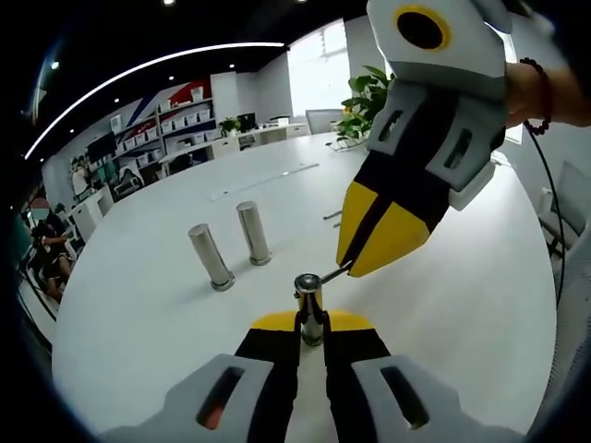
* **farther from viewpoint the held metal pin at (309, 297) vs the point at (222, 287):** The point at (222, 287).
